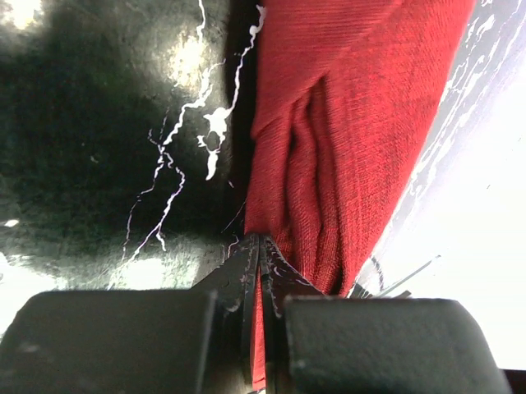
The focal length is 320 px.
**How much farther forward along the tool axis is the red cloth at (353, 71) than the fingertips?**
around 2.3cm

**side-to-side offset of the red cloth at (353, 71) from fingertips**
right by 3.3cm

